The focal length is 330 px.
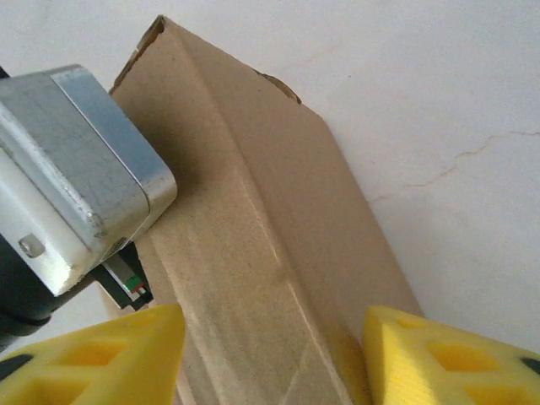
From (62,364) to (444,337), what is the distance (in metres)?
0.08

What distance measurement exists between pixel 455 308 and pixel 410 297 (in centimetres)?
3.2

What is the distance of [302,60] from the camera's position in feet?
0.82

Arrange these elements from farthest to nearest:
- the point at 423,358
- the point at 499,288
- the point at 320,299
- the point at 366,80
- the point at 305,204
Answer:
the point at 366,80
the point at 499,288
the point at 305,204
the point at 320,299
the point at 423,358

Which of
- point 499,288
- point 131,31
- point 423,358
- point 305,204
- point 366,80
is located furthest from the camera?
point 131,31

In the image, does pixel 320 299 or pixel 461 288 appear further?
pixel 461 288

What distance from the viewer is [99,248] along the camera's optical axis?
0.07m

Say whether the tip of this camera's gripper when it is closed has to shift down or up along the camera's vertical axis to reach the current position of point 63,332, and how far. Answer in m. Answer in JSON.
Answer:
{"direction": "down", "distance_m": 0.102}

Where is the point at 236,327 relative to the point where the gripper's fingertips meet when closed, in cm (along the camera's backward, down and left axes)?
(-0.5, 0.4, 1.1)

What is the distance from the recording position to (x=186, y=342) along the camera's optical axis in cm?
11.1

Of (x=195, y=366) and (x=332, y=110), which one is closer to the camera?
(x=195, y=366)

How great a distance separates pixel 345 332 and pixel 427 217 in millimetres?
149

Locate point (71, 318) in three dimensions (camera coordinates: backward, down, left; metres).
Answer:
(-0.337, 0.119, 0.202)

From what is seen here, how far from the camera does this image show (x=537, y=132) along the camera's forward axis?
195mm

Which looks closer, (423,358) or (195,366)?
(423,358)

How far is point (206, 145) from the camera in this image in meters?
0.10

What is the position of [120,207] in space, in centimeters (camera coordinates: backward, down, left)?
(-7.3, 0.1, 3.3)

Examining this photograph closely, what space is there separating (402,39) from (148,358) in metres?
0.24

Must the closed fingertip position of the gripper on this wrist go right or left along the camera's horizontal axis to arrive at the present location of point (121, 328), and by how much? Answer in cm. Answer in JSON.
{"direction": "left", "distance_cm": 3.5}

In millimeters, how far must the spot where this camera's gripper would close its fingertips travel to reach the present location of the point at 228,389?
30

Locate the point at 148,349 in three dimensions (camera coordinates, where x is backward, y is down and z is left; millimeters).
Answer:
(-71, 32, 26)

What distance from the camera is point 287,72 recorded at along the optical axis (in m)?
0.26

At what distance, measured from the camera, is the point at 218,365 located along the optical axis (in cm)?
10.5

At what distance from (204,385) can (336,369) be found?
4.9 centimetres

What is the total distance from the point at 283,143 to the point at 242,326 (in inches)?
2.68

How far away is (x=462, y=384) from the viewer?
0.06 m

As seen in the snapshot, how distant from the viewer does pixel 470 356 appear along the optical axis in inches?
2.72
